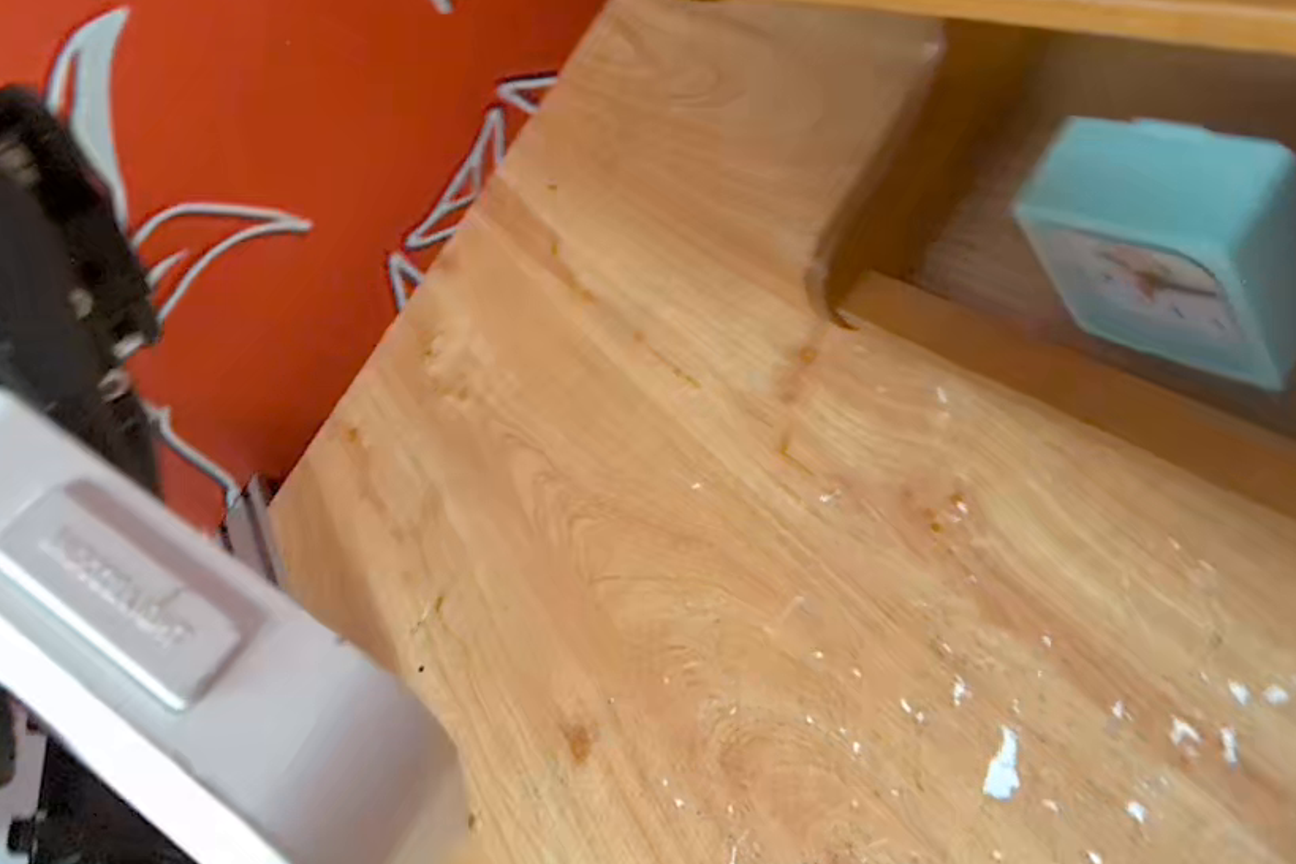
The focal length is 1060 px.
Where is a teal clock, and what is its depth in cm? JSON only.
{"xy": [1165, 219], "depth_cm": 26.2}
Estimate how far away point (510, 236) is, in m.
0.66
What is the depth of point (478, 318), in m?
0.64
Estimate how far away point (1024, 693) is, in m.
0.32
